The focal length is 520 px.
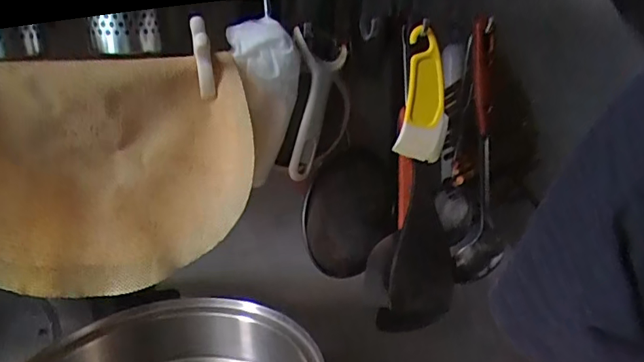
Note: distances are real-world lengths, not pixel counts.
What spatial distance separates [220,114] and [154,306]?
9.32 inches

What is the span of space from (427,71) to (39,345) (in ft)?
1.599

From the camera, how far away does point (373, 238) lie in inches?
23.79

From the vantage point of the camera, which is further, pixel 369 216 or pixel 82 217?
pixel 369 216

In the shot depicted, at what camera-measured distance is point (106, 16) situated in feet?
1.362

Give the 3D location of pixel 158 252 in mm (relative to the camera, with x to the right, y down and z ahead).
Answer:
(-145, 63, 460)

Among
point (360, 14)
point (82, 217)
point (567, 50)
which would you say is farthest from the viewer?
point (567, 50)

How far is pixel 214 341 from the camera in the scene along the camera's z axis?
557 mm

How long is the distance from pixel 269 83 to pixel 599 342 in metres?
0.312

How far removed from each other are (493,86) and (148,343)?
1.505ft

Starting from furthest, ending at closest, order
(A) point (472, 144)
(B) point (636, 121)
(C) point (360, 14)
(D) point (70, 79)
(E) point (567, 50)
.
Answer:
(E) point (567, 50)
(A) point (472, 144)
(C) point (360, 14)
(D) point (70, 79)
(B) point (636, 121)

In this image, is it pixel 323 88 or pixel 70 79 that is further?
pixel 323 88

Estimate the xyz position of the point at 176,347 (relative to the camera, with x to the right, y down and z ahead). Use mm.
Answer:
(-156, 179, 558)

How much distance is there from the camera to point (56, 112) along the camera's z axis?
41.0 centimetres

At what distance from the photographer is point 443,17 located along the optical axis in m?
0.588

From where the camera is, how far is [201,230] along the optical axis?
46.7 centimetres

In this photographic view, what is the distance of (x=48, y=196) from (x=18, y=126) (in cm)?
6.1

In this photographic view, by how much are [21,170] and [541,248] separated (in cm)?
38.2

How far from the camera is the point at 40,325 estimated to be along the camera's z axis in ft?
1.721

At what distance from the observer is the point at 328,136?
0.537 m

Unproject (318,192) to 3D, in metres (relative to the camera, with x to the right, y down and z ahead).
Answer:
(-0.004, 0.013, 0.578)

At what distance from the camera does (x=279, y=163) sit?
53.0 cm
